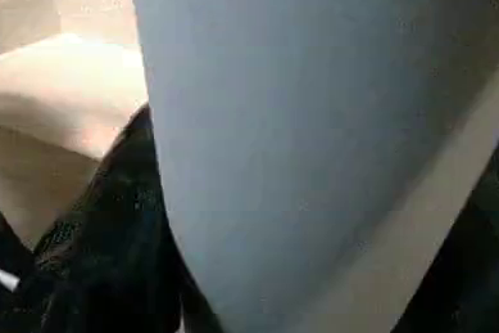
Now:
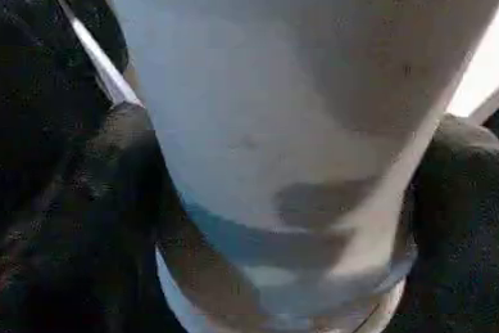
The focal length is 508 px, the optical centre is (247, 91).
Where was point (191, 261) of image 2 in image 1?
on the gripper
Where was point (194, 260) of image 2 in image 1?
on the gripper
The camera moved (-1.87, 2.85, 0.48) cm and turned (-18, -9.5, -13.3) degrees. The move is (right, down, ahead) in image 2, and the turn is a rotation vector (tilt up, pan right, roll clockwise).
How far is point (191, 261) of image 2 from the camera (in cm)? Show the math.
Match in image 1: it moves with the camera, so can't triangulate
Estimated depth ≈ 9.3 cm
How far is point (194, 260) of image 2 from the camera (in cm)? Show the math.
Match in image 1: it moves with the camera, so can't triangulate
Estimated depth ≈ 9.3 cm
